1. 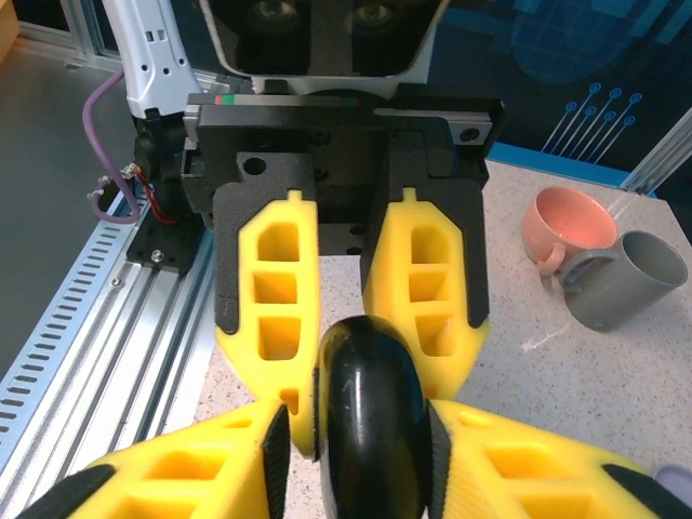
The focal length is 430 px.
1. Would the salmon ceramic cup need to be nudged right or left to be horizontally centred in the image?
left
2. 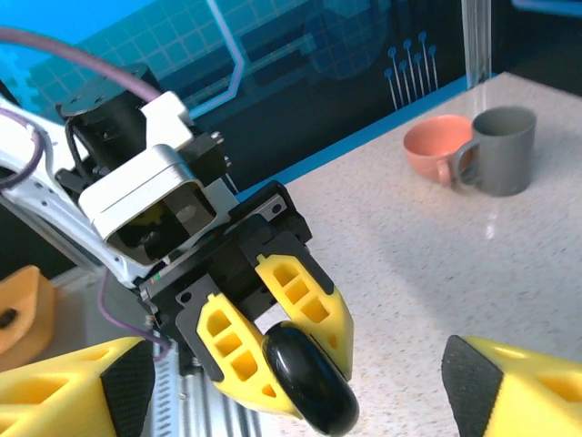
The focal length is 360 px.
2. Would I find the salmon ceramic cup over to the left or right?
right
